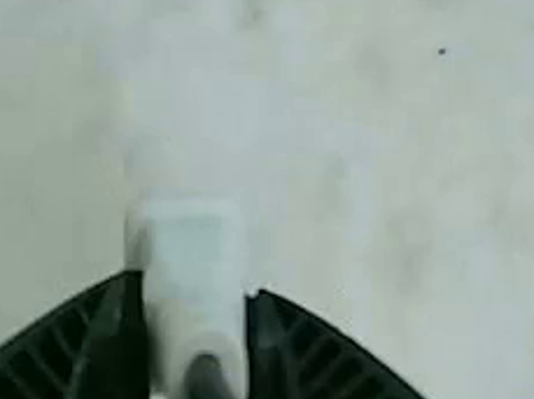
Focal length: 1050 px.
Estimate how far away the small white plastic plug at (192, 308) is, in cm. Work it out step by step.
Real span ≈ 1.2 cm
Opposite edges: (145, 308), (243, 308)
Apparent span = 243 - 145 = 98 px
Distance from the camera = focal length × real span / apparent span = 1050 × 1.2 / 98 = 12.9 cm
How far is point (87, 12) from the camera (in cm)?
23.5
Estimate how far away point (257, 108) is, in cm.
21.8
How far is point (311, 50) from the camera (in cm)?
22.0
